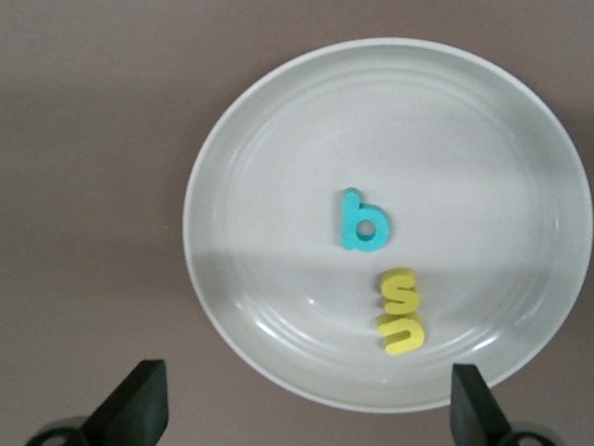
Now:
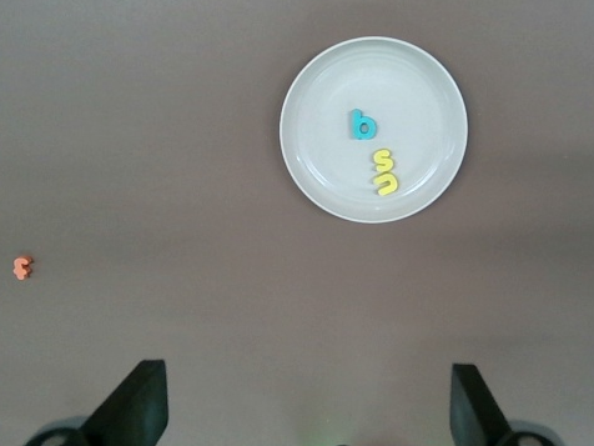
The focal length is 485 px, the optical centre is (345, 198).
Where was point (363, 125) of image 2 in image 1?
[365, 224]
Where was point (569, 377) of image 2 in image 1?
out of view
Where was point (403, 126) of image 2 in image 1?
[447, 228]
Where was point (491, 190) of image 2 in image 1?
out of view
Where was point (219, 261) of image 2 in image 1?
hidden
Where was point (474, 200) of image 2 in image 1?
[572, 371]
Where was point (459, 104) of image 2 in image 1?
[581, 201]
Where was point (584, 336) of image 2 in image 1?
out of view
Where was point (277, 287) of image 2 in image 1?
out of view
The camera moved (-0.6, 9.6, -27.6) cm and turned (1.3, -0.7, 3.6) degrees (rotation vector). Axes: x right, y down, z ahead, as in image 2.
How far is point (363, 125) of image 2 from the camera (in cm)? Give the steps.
Match in image 1: (365, 224)
Lens distortion: small
Without the rotation = (365, 224) rotated by (-1.3, 0.7, -3.6) degrees = (373, 234)
Parallax in y = 234 − 125 = 109 px
Pixels from centre = 234 − 198 = 36 px
Depth = (focal length × move down − pixels from centre × move ahead) / parallax = (485 × 9.6 − 36 × (-27.6)) / 109 = (4656 − (-993.6)) / 109 = 5649.6 / 109 = 51.8 cm
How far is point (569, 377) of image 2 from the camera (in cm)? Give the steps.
Match in image 1: out of view, so can't triangulate
Depth by eye ≈ 61.5 cm
